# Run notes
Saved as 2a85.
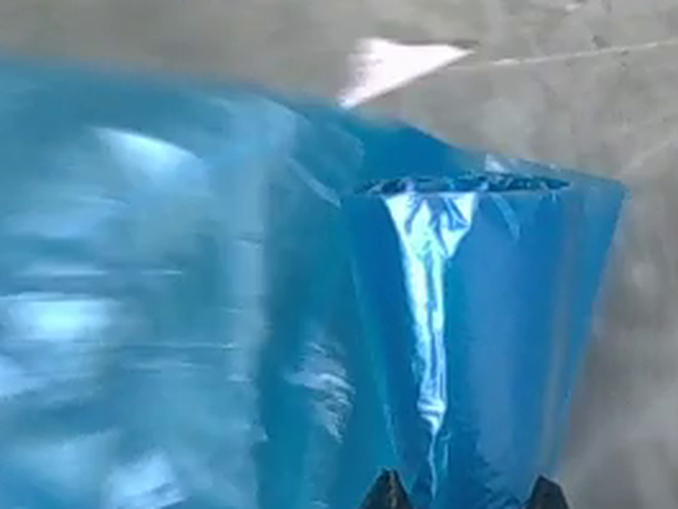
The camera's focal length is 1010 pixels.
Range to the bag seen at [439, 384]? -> Roughly 11.8 cm
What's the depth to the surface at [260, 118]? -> Roughly 20.0 cm
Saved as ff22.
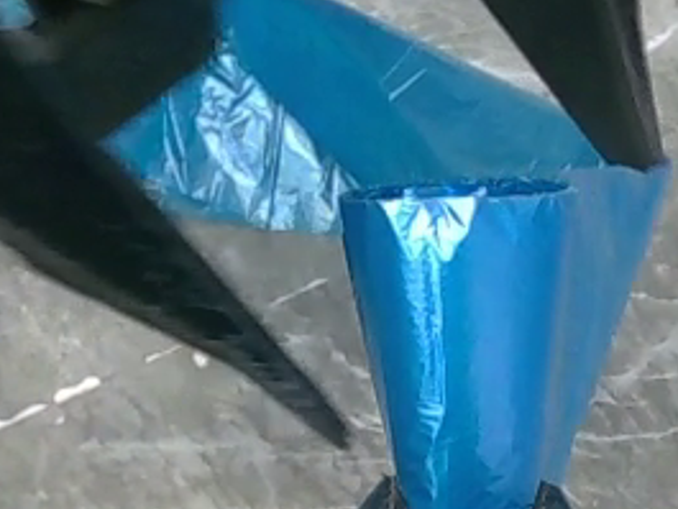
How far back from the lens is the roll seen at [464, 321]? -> Roughly 11.7 cm
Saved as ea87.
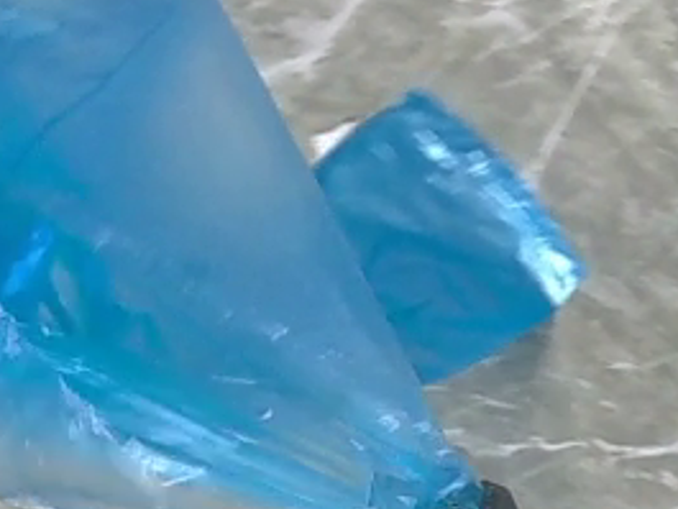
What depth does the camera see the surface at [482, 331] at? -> Roughly 40.4 cm
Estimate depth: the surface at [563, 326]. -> Roughly 40.6 cm
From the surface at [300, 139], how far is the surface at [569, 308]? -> Roughly 13.8 cm
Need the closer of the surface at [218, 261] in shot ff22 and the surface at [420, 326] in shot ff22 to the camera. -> The surface at [420, 326] in shot ff22
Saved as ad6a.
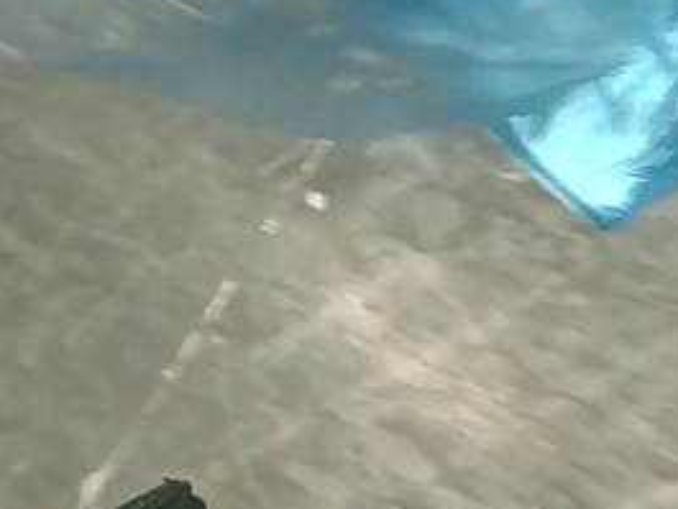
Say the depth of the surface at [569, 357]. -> Roughly 30.8 cm
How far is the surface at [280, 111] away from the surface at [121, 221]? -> Roughly 7.5 cm
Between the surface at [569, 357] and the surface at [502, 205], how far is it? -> Roughly 5.2 cm
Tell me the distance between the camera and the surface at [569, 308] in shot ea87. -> Roughly 40.7 cm
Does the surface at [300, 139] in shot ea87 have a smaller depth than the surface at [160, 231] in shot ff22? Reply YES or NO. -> NO
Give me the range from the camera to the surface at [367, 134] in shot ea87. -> Roughly 43.3 cm
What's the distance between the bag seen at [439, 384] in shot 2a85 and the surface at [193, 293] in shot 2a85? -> Roughly 9.5 cm
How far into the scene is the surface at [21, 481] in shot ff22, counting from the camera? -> Roughly 42.6 cm
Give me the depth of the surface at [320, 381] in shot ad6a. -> Roughly 34.7 cm
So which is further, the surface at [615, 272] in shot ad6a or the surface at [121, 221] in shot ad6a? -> The surface at [121, 221] in shot ad6a
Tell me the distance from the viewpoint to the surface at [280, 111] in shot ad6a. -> Roughly 35.7 cm
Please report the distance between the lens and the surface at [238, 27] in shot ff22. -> Roughly 42.5 cm
